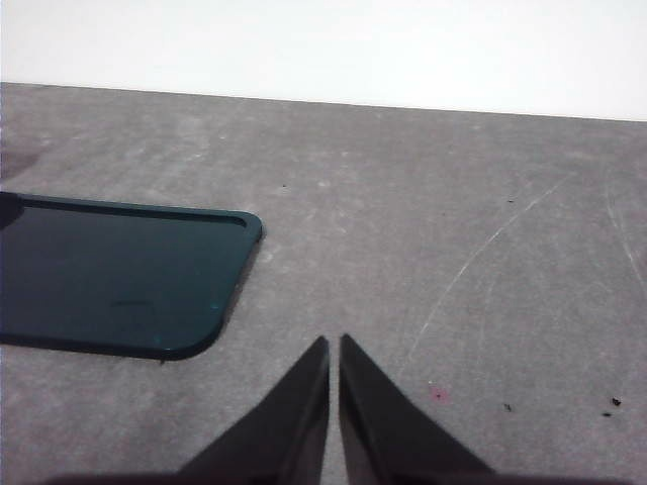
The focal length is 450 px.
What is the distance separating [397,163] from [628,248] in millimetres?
240

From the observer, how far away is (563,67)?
63.5 centimetres

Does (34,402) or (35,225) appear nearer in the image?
(34,402)

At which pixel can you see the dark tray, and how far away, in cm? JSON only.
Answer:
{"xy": [111, 274], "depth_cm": 32.6}

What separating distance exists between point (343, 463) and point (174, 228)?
0.243 meters

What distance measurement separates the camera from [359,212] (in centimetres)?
42.2

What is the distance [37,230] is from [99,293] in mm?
111

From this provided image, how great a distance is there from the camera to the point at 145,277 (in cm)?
32.5

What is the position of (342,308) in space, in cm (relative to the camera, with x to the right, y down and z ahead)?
(0.7, 4.6, 31.0)

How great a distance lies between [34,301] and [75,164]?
9.24 inches

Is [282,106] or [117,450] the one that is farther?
[282,106]

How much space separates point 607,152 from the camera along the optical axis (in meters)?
0.571

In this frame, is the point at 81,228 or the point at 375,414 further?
the point at 81,228

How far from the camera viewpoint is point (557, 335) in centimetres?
29.5

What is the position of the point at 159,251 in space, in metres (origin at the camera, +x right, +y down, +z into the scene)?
(-0.133, 0.008, 0.353)

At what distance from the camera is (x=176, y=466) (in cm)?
21.4

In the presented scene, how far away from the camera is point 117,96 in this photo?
0.685 metres

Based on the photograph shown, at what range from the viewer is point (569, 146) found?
1.916 feet
